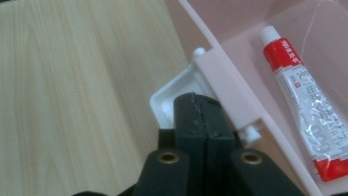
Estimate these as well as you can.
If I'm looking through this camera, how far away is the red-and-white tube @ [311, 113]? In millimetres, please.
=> 201
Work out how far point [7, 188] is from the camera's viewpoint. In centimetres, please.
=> 18.6
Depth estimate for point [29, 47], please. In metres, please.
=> 0.252
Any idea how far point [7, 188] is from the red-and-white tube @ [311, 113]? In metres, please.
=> 0.232
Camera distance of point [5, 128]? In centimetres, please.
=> 21.0
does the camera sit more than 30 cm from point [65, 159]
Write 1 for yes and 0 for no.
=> 0
